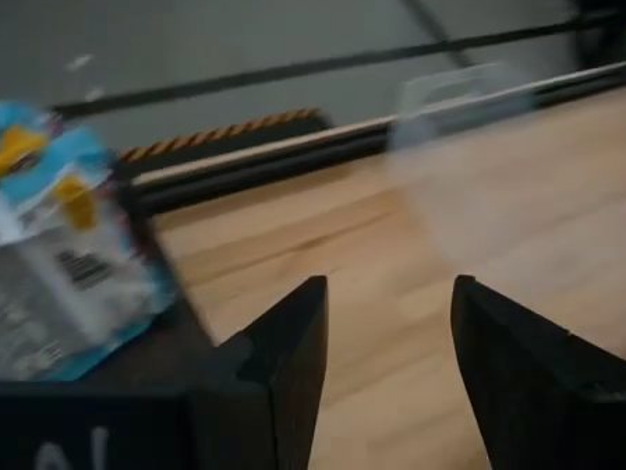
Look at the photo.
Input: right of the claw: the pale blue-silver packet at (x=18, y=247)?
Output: no
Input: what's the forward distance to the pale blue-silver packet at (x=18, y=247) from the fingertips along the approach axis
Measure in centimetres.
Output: about 9.4 centimetres
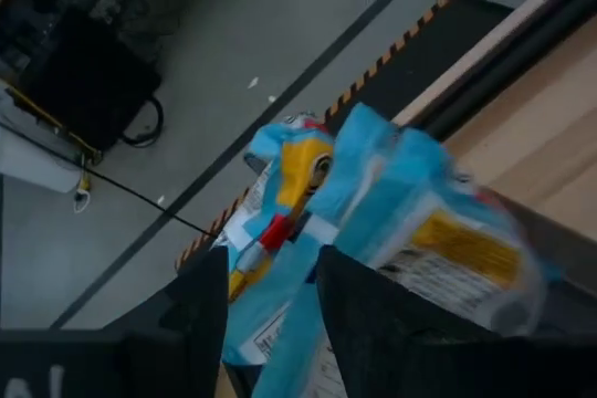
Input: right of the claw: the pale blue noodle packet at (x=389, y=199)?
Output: yes
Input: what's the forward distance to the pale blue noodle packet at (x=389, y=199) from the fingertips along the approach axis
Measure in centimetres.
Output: about 1.9 centimetres
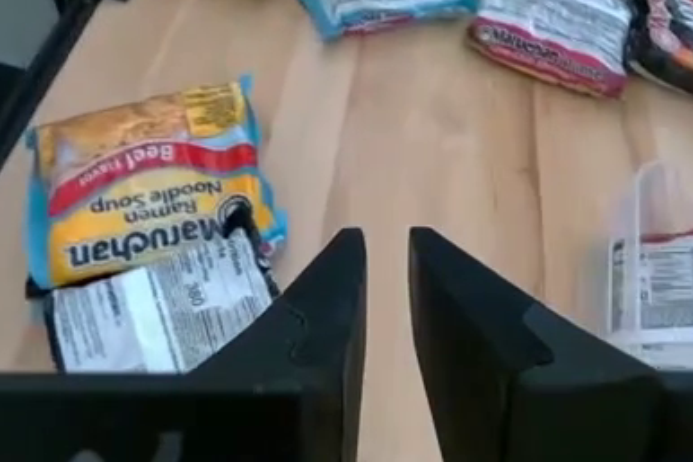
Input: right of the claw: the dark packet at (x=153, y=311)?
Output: no
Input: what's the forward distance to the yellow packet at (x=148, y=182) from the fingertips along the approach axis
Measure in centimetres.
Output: about 19.2 centimetres
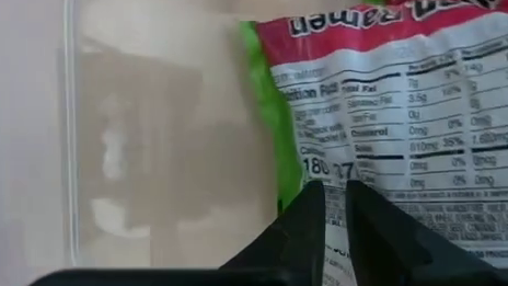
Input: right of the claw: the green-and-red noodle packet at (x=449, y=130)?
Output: yes
